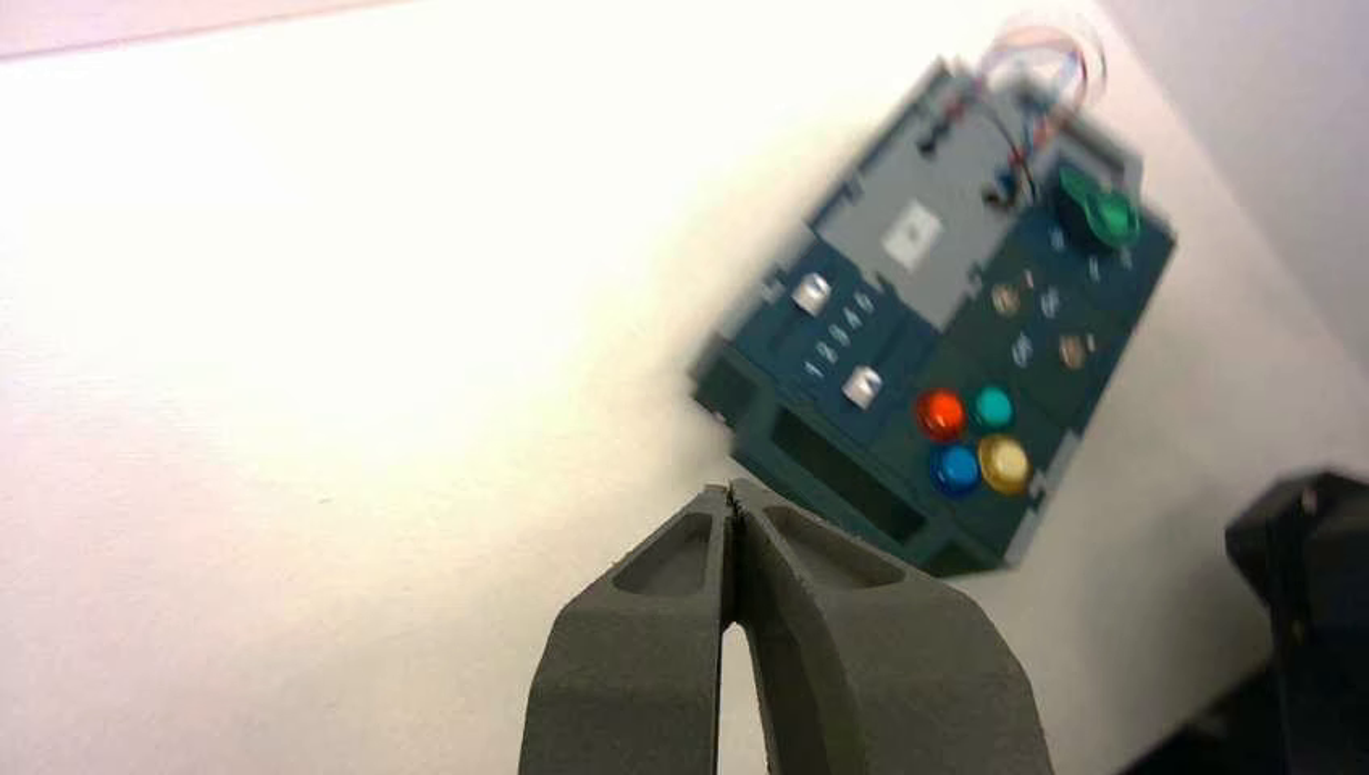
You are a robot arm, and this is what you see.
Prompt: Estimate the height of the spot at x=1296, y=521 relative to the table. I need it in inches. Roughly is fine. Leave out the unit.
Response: 5

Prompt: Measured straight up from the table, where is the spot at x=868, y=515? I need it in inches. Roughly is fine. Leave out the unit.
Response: 3

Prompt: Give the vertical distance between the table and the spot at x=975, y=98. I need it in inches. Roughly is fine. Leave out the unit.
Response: 3

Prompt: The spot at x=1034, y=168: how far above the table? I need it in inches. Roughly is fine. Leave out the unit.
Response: 3

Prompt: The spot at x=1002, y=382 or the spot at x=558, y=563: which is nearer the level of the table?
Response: spot at x=558, y=563

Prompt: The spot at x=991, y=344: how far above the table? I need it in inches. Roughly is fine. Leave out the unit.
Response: 3

